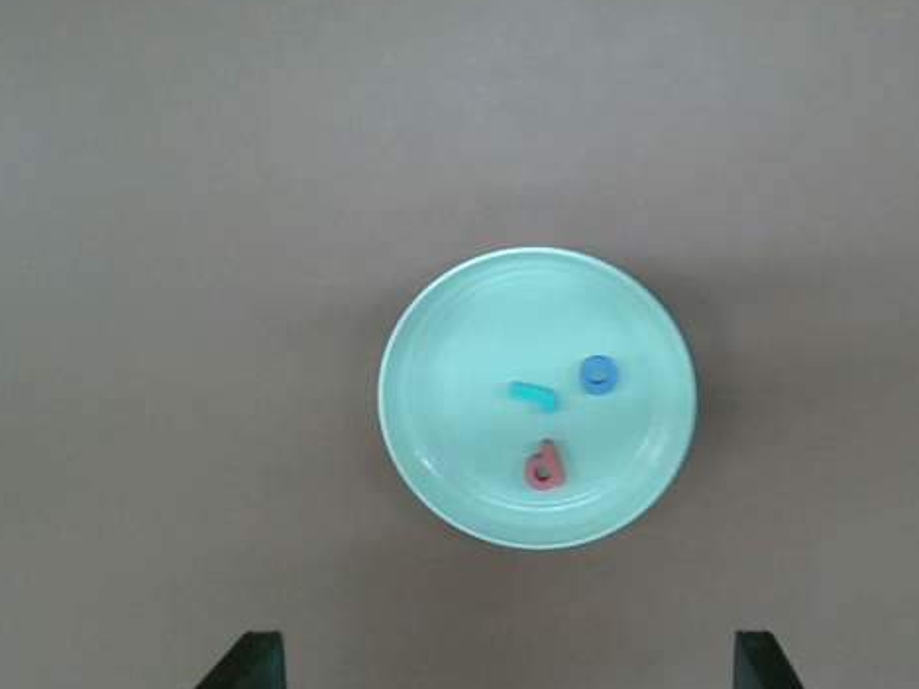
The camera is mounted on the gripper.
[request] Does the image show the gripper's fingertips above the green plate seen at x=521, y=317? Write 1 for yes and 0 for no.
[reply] 0
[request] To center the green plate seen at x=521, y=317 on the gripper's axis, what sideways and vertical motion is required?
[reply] 0.6 inches left / 2.4 inches up
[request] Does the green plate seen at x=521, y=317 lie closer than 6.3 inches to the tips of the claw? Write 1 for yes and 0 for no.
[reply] 0
